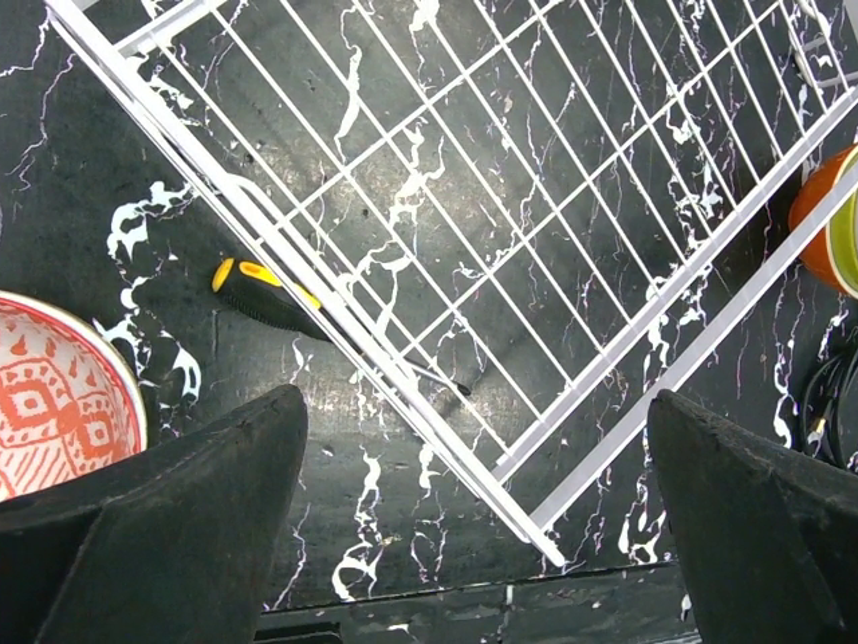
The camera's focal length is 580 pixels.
[request] What's the remaining forward stroke to the yellow-and-black screwdriver?
Options: 11.0 cm | 7.6 cm | 15.8 cm
[reply] 11.0 cm
[request] How deep is the red-patterned bowl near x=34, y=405 relative to the fingertips, in the gripper's pointing direction?
Options: 2.6 cm | 4.6 cm | 8.3 cm
[reply] 4.6 cm
[request] Relative to the hand, does the red-patterned bowl fall on the left or right?
Options: left | right
[reply] left
[request] Looking at the image, how far left or right of the fingertips is the yellow-and-black screwdriver?
Options: right: 11.1 cm | left: 11.1 cm
[reply] left: 11.1 cm
